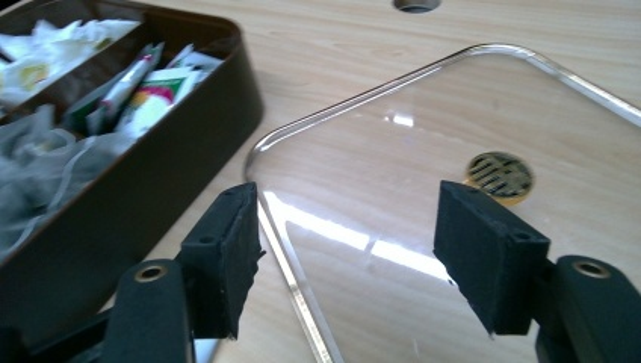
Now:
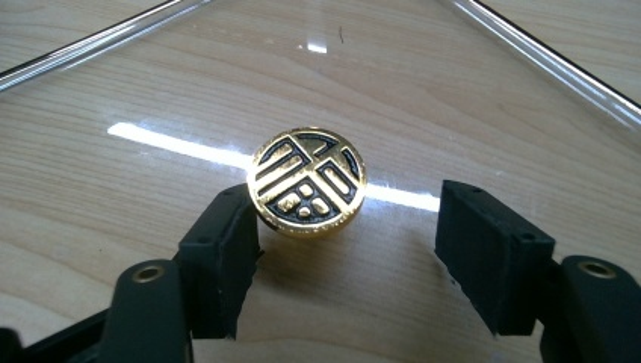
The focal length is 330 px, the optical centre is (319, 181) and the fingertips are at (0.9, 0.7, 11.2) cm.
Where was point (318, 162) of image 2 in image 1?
[505, 168]
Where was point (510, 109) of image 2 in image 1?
[623, 156]
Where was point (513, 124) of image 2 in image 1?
[626, 166]
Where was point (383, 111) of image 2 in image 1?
[529, 151]
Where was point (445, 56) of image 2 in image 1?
[571, 121]
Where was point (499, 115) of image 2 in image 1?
[615, 160]
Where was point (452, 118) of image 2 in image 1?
[579, 159]
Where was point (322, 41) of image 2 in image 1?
[483, 108]
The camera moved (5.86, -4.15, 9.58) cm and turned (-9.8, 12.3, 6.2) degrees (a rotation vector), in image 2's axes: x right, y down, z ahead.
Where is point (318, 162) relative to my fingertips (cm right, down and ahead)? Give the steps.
Same point in image 1: (505, 168)
Lens distortion: small
With the camera's turn undone = (505, 168) rotated by (9.8, -12.3, -6.2) degrees = (419, 99)
Shift in x = 419 - 318 = 101 px
Pixels from centre = 419 - 319 = 100 px
Depth = (focal length × move right - pixels from centre × move ahead) / shift = (330 × 5.86 - 100 × 9.58) / 101 = (1933.8 - 958) / 101 = 975.8 / 101 = 9.7 cm
Right of the camera = (x - centre x) × depth / focal length = (318 - 319) × 9.7 / 330 = 0.0 cm
Down from the camera = (y - centre y) × depth / focal length = (162 - 181) × 9.7 / 330 = -0.6 cm
Offset = (right, down, depth) - fingertips = (0.0, -0.6, 9.7) - (0.9, 0.7, 11.2) = (-0.9, -1.3, -1.5) cm
Between the fingers? maybe
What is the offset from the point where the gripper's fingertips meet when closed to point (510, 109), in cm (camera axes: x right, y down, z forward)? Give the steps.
Same point in image 1: (623, 156)
Lens distortion: small
With the camera's turn undone = (623, 156) rotated by (9.8, -12.3, -6.2) degrees = (513, 80)
Shift in y = 80 - 109 = -29 px
Pixels from centre = 80 - 181 = -101 px
Depth = (focal length × move down - pixels from centre × move ahead) / shift = (330 × (-4.15) - (-101) × 9.58) / (-29) = (-1369.5 - (-967.58)) / (-29) = -401.92 / (-29) = 13.9 cm
Right of the camera = (x - centre x) × depth / focal length = (510 - 319) × 13.9 / 330 = 8.0 cm
Down from the camera = (y - centre y) × depth / focal length = (109 - 181) × 13.9 / 330 = -3.0 cm
Offset = (right, down, depth) - fingertips = (8.0, -3.0, 13.9) - (0.9, 0.7, 11.2) = (7.1, -3.7, 2.7) cm
Between the fingers? no
